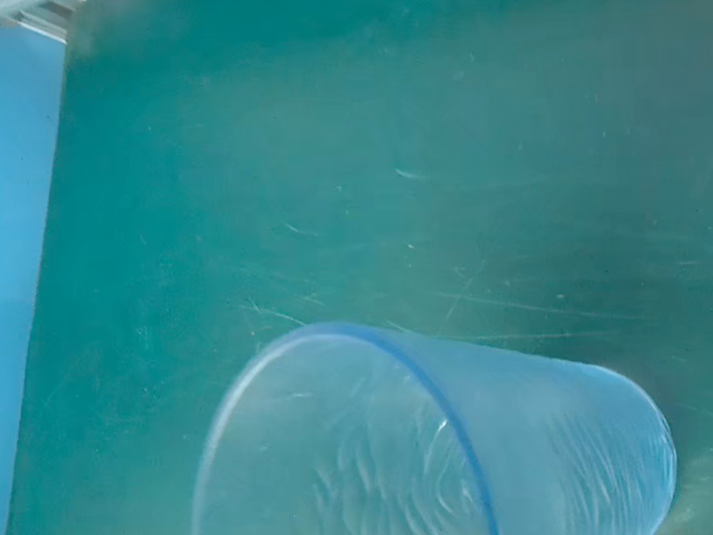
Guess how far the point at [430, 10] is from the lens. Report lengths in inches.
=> In this image, the depth of the point at [430, 10] is roughly 12.0 inches.
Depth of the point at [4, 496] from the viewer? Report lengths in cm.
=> The point at [4, 496] appears at a camera distance of 57.5 centimeters.
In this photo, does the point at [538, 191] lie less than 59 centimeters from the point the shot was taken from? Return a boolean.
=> True
